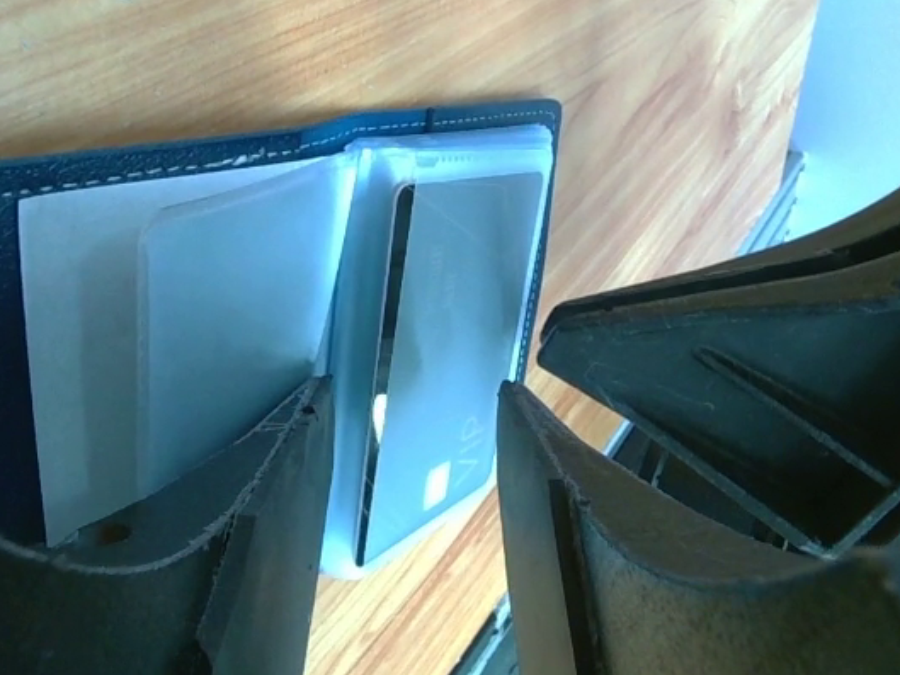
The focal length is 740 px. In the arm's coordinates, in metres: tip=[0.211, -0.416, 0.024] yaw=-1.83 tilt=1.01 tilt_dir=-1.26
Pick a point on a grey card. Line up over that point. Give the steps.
Grey card: pixel (458, 334)
Where the gripper would land: (396, 386)
Gap right in the image ≈ 0.022 m
Gap up in the image ≈ 0.005 m
Image right, in the arm's axes = (cos(yaw), sin(yaw)) = (cos(-1.83), sin(-1.83)) = (-0.256, -0.967)
Image up, in the arm's axes = (-sin(yaw), cos(yaw)) = (0.967, -0.256)
Move = gap right · image right + gap up · image up = 0.022 · (-0.256, -0.967) + 0.005 · (0.967, -0.256) = (-0.001, -0.023) m
New position = tip + move = (0.211, -0.416) + (-0.001, -0.023) = (0.210, -0.439) m
Distance to move = √((-0.001)² + (-0.023)²) = 0.023 m
Lined up before the move (within 0.02 m)? 0.023 ≥ 0.02, so no
